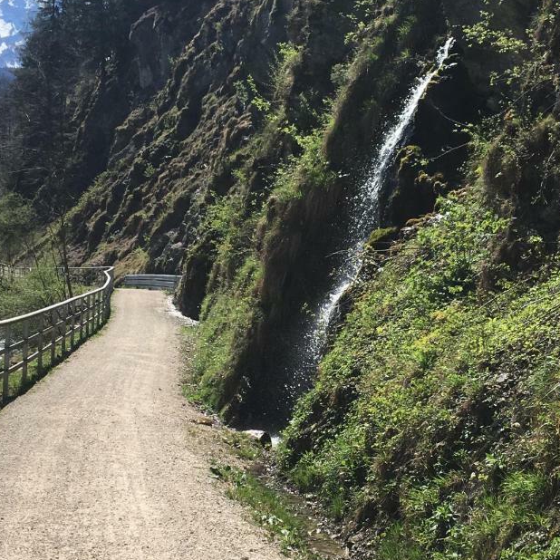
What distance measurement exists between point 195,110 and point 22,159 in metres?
23.8

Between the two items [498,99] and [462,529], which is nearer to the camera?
[462,529]

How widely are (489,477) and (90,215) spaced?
192ft

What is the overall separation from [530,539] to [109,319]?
81.5 ft

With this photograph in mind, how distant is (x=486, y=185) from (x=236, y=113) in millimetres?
36420

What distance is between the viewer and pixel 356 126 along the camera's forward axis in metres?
17.8

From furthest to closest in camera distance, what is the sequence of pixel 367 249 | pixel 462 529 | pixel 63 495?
pixel 367 249
pixel 63 495
pixel 462 529

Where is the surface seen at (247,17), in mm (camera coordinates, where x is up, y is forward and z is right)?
(16927, 51621, -2058)

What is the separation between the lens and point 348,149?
57.9 feet

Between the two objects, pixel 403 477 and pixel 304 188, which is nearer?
pixel 403 477

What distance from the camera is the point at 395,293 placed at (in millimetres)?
12418

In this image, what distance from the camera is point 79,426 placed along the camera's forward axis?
37.4 ft

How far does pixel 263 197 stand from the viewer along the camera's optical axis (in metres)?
25.3

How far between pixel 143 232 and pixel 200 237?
1973 centimetres

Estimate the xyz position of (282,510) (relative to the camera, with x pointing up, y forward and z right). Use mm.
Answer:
(-2732, 9111, 27)

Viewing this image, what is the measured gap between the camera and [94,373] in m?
16.5

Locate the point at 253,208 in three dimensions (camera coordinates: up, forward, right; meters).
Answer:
(2.35, 26.19, -0.88)

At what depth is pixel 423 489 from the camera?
7.59 metres

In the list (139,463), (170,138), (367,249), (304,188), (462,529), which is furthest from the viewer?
(170,138)

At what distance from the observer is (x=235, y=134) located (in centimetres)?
4113

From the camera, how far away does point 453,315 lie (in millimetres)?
10169

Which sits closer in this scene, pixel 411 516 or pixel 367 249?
pixel 411 516

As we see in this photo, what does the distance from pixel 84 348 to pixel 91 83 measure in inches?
2425
